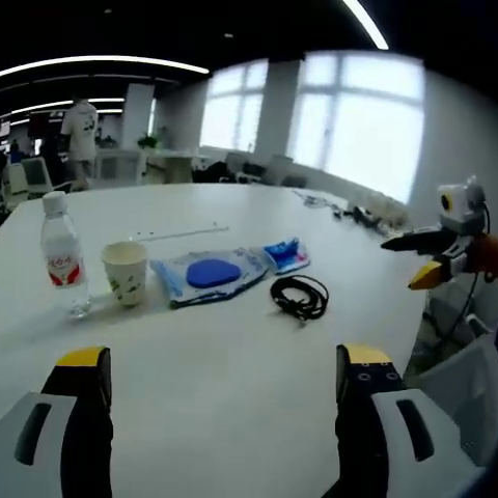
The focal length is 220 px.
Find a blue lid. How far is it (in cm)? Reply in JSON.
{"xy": [211, 275], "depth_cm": 39.6}
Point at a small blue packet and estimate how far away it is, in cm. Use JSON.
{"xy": [285, 253], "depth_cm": 50.3}
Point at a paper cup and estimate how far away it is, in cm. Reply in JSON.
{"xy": [126, 273], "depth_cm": 27.6}
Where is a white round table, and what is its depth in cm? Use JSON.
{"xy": [205, 405], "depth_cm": 19.8}
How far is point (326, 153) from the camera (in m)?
2.228
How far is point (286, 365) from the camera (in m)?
0.255
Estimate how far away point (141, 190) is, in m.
0.930
